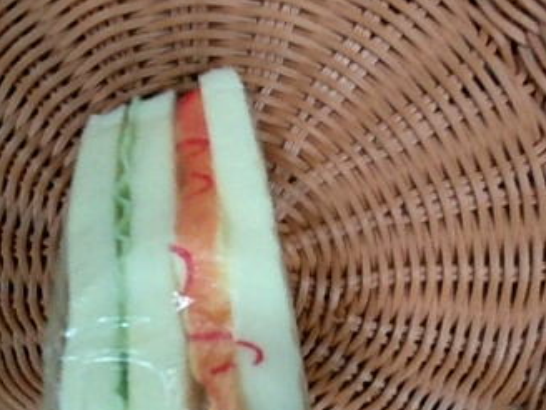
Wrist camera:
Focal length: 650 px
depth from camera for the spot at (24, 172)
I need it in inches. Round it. 8 in
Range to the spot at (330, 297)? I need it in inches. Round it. 8 in
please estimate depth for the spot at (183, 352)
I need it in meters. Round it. 0.13 m
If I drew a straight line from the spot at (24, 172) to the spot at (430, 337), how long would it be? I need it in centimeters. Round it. 14 cm
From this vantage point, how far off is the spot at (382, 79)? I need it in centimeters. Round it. 19 cm
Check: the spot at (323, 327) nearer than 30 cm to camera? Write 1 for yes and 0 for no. 1
